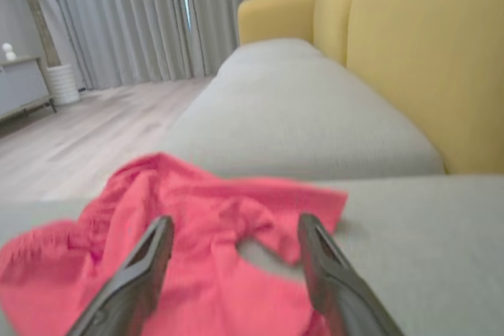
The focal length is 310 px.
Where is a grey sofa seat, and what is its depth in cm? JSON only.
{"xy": [489, 255], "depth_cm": 23.1}
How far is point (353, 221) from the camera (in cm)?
28.6
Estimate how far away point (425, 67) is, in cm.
59.9
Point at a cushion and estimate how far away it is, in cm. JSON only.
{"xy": [287, 120], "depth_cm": 60.7}
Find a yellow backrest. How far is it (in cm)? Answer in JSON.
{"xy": [489, 38], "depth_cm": 41.7}
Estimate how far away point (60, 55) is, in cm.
325.1
